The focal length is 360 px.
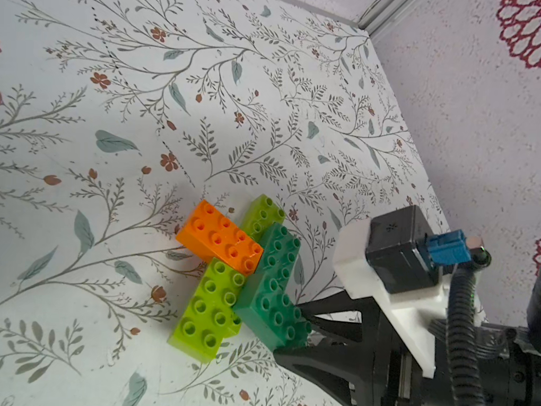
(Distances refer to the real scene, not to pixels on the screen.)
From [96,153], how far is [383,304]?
0.231 metres

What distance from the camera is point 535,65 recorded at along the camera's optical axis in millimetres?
564

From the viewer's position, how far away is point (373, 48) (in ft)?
2.248

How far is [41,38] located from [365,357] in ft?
1.068

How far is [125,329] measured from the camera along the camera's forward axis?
0.798 feet

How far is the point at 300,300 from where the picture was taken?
0.344 metres

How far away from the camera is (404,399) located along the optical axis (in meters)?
0.197

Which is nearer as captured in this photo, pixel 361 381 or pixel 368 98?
pixel 361 381

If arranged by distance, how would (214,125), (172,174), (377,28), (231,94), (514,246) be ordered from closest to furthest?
(172,174) < (214,125) < (231,94) < (514,246) < (377,28)

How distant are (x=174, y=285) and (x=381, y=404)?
168 millimetres

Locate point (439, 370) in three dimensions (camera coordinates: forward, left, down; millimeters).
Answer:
(204, -102, 95)

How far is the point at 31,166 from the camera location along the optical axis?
0.250 m

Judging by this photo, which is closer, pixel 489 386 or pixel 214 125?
pixel 489 386

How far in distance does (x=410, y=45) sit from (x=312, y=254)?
0.523m

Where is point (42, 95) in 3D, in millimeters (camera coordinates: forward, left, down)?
(273, 166, -72)

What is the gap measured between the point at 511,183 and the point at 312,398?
512 millimetres

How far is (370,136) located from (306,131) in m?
0.149

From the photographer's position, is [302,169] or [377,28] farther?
[377,28]

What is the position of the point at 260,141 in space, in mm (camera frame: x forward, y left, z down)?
(395, 11, -61)

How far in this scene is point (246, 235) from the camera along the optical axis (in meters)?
0.297

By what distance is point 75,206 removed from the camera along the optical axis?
256mm

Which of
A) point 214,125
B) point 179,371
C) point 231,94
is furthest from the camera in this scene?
point 231,94

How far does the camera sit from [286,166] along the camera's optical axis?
0.405m
